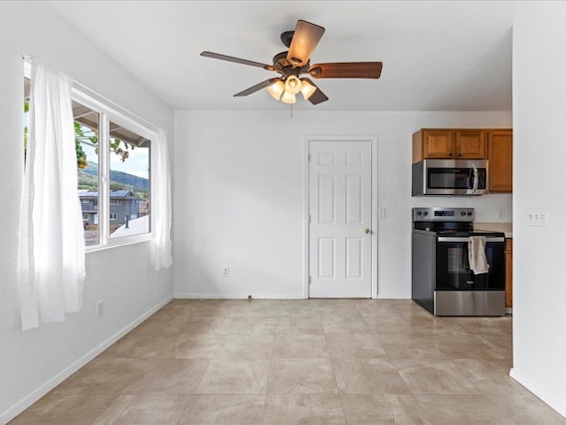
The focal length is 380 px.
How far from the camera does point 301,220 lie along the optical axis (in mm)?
4846

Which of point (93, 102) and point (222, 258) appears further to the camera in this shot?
point (222, 258)

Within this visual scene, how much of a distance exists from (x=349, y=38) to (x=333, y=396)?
2.46 m

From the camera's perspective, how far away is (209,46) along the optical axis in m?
2.95

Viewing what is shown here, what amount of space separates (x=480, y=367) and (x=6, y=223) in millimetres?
3187

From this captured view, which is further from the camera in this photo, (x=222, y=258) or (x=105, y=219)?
(x=222, y=258)

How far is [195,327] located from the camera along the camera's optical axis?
12.0ft

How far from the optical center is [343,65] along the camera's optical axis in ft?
8.60

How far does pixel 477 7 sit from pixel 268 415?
2754 millimetres

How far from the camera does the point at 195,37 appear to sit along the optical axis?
2.81 metres

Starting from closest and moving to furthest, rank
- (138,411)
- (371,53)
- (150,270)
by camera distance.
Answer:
(138,411) < (371,53) < (150,270)

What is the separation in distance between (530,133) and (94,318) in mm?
3373

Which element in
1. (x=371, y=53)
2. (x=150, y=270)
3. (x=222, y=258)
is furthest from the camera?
(x=222, y=258)

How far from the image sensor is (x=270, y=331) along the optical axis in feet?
11.6

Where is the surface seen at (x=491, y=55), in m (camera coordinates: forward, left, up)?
(3.04, -1.71, 1.29)

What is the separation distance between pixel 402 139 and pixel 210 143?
247cm

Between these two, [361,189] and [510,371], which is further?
[361,189]

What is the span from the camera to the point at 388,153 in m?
4.81

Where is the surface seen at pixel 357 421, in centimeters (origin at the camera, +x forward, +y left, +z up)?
(202, -40, -112)

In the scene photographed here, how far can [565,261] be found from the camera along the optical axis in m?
2.05

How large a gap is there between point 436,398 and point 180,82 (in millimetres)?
3476

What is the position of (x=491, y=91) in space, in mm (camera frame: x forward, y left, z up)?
(3918, -2208, 1282)

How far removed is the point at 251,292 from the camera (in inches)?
192
